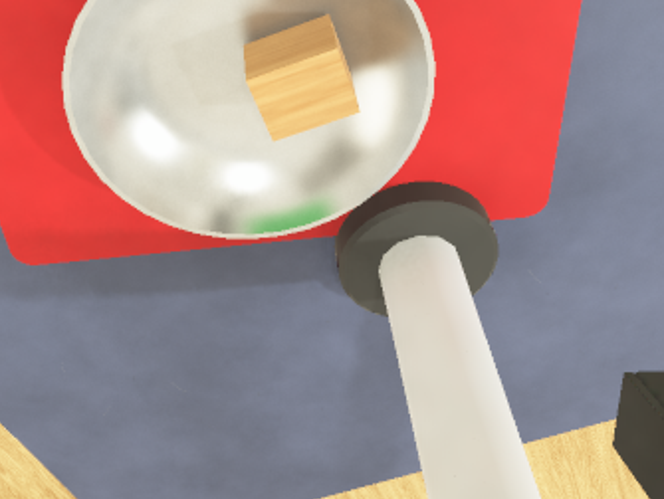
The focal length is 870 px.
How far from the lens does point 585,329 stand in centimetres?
58.2

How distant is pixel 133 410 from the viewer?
589 millimetres

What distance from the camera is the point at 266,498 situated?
67.5 cm

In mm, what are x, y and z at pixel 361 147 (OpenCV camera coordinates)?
(14, -51, 437)

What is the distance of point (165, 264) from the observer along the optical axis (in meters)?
0.503

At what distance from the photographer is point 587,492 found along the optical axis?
2.453m

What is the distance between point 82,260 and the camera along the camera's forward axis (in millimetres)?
491

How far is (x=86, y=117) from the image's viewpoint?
396 millimetres

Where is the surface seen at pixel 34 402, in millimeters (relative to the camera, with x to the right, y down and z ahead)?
(-199, 103, 573)

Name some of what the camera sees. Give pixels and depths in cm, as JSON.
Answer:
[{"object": "block", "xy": [300, 78], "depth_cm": 38.4}, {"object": "bowl", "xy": [195, 99], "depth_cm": 42.4}]

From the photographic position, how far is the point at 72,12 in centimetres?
39.0
